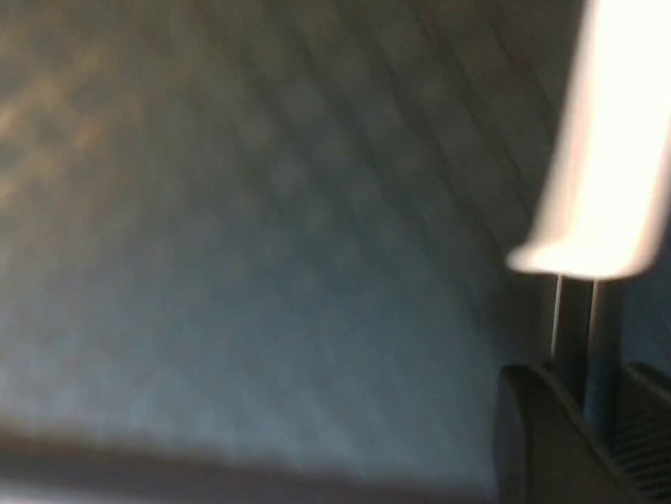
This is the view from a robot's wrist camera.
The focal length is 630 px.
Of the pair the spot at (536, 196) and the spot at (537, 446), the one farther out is the spot at (536, 196).
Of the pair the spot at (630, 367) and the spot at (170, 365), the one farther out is the spot at (170, 365).
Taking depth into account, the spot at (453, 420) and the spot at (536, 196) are 0.056 m apart.
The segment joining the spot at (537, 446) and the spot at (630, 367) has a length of 0.038 m.
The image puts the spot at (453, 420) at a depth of 0.151 m.
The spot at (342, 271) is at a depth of 0.135 m.
